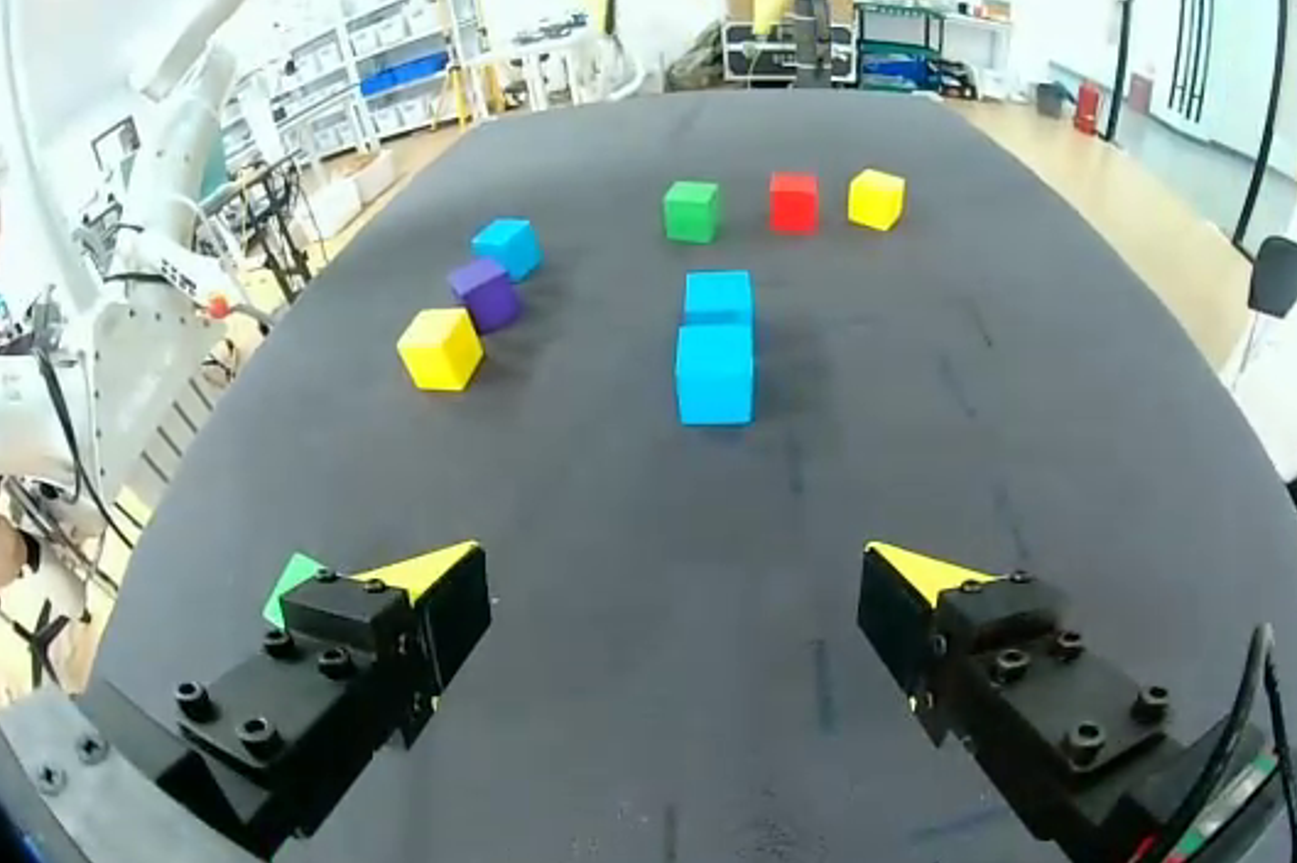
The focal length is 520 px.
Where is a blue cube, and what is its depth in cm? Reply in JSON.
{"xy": [712, 351], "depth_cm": 20.6}
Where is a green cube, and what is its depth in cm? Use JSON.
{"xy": [690, 202], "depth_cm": 31.5}
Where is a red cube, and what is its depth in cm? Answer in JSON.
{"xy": [793, 192], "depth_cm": 31.7}
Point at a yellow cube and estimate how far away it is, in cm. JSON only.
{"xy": [440, 349], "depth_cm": 22.6}
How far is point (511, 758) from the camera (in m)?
0.120
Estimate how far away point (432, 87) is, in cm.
355.7
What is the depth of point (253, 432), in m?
0.231
